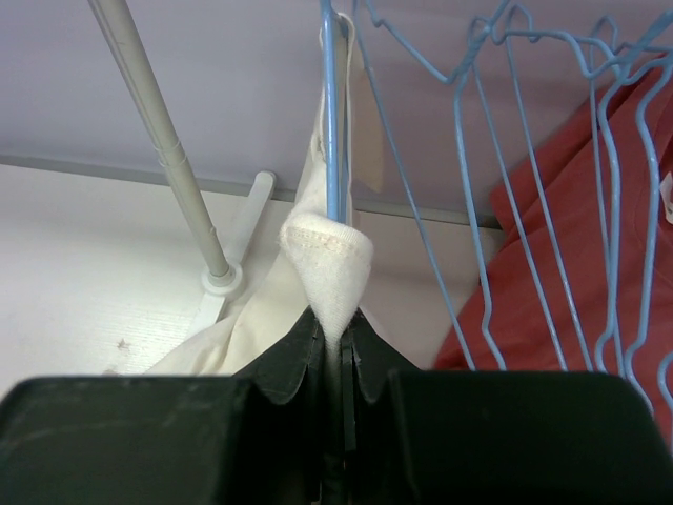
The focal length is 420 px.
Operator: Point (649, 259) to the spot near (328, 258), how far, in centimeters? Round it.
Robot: 29 cm
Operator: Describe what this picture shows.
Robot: A dark gripper is holding a piece of cream fabric near some blue wire hangers, with a red fabric item hanging on the right and a white pole stand behind.
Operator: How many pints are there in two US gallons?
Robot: 16 pints
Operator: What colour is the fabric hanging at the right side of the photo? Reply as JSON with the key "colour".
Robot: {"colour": "red"}
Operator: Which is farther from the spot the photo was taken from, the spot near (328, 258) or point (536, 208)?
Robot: point (536, 208)
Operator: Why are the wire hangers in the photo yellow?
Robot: The wire hangers aren't yellow; they are light blue.
